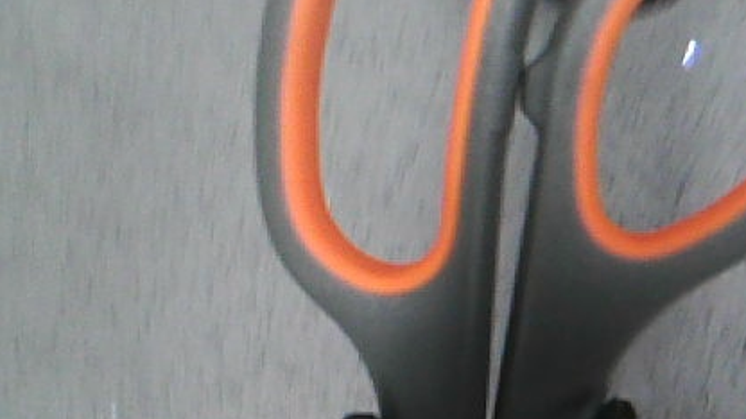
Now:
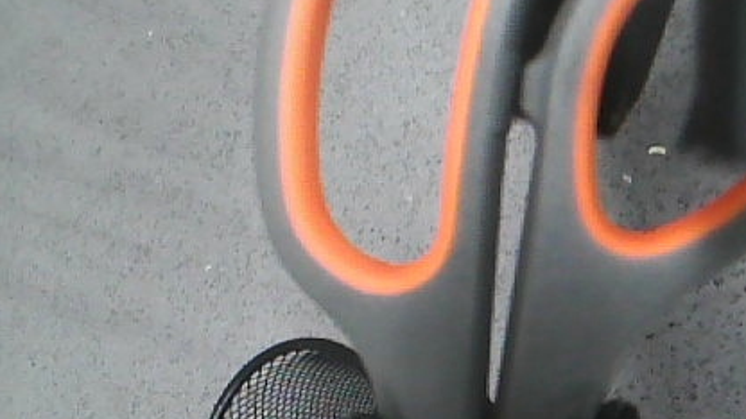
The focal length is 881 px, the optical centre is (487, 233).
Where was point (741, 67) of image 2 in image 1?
moved
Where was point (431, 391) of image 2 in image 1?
moved
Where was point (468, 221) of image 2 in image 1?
moved
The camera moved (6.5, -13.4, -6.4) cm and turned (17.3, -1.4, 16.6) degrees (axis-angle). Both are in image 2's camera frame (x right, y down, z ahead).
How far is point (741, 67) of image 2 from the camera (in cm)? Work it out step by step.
In image 1: it moved, so can't triangulate
Estimated depth ≈ 6.7 cm
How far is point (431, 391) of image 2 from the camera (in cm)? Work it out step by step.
In image 1: it moved, so can't triangulate
Estimated depth ≈ 11.8 cm
